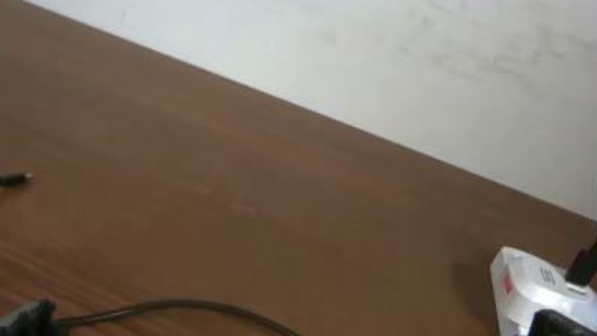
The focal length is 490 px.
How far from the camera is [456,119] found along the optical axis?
599 mm

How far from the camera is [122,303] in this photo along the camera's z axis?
0.299m

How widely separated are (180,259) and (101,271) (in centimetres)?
5.3

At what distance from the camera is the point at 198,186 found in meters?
0.424

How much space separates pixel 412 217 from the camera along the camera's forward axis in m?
0.489

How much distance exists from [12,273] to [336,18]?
430mm

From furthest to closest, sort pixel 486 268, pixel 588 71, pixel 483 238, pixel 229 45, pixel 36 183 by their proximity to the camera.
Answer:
pixel 229 45 → pixel 588 71 → pixel 483 238 → pixel 486 268 → pixel 36 183

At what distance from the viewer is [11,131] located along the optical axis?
1.334 ft

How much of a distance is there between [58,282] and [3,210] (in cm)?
7.7

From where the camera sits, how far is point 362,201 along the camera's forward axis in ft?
1.603

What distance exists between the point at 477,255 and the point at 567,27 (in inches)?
10.71

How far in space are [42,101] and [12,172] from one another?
12.0 cm

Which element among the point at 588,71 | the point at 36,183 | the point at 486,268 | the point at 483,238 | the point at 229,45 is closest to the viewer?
the point at 36,183

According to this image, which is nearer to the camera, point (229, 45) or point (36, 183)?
point (36, 183)

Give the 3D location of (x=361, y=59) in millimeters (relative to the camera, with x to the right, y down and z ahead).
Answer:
(76, -132, 592)

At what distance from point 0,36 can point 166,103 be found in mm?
210

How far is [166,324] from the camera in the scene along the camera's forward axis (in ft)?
0.974

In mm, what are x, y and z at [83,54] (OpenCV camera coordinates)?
(-254, -134, 571)

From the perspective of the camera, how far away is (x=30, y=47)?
548 mm

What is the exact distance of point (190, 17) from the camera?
2.019ft

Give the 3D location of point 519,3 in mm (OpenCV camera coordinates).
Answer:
(240, -179, 525)

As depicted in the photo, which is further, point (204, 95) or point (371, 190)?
point (204, 95)

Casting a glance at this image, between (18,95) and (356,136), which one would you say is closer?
(18,95)
